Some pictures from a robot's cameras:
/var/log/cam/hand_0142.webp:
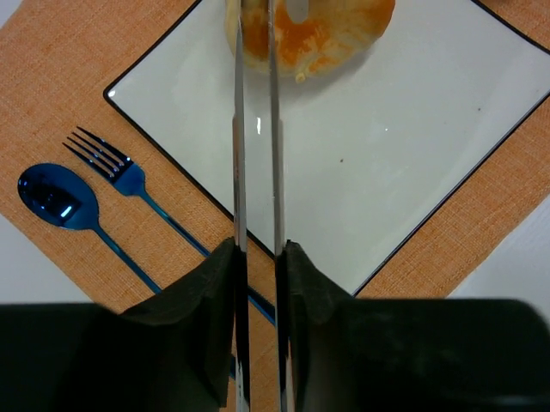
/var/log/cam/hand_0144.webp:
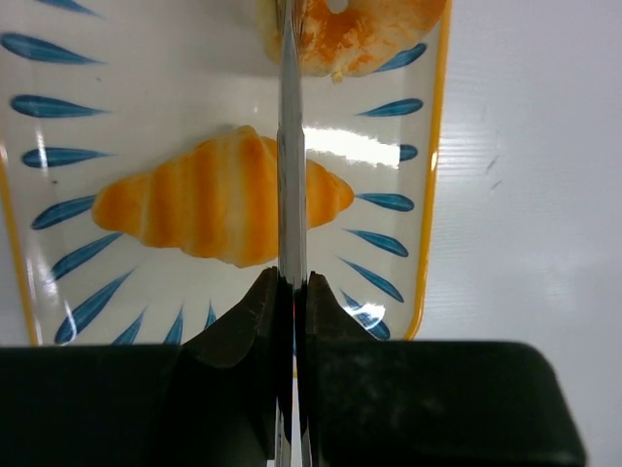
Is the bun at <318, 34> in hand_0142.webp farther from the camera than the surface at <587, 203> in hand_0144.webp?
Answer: No
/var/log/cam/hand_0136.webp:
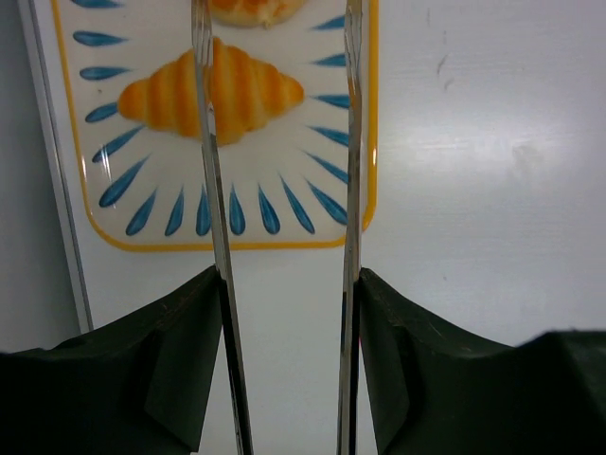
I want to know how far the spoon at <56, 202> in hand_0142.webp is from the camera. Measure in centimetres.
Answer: 23.3 cm
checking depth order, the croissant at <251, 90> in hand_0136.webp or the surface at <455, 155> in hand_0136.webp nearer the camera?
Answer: The croissant at <251, 90> in hand_0136.webp
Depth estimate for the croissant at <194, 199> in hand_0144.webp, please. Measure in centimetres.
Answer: 20.6 cm
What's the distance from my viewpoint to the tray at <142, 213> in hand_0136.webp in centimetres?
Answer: 34.8 cm
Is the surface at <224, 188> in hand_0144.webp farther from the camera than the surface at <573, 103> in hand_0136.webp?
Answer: No
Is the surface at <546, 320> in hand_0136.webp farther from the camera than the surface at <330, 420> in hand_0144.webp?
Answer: Yes
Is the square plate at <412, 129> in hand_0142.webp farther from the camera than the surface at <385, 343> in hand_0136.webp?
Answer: Yes
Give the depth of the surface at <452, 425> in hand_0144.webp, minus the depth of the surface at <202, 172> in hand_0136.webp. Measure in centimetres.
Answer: -30.9 cm
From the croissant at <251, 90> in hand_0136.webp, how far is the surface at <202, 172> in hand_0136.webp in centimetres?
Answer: 9.4 cm
